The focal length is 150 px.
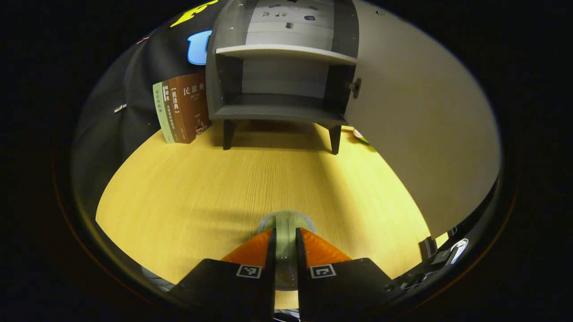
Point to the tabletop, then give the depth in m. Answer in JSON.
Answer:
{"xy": [188, 196], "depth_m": 0.252}

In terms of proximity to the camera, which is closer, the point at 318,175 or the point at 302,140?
the point at 318,175

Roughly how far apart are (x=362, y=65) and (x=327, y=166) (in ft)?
1.022

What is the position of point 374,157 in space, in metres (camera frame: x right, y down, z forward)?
(0.311, -0.024, 0.427)

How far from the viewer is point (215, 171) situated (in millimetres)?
321

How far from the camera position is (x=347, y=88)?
0.310 m

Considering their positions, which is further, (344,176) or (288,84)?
(288,84)

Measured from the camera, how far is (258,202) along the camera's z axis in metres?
0.265

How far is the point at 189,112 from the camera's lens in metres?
0.365

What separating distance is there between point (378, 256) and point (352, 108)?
1.214 feet

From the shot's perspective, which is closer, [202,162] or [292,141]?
[202,162]

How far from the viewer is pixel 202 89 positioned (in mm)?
393

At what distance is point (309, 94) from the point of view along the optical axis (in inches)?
20.41

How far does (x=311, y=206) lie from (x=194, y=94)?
0.518 m

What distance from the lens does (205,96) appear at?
16.80 inches

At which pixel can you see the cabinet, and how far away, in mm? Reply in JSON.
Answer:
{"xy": [282, 85], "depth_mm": 495}

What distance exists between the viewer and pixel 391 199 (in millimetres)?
286

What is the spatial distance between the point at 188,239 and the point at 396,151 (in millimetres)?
384

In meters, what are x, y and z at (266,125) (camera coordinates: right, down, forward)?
(-0.070, -0.162, 0.524)
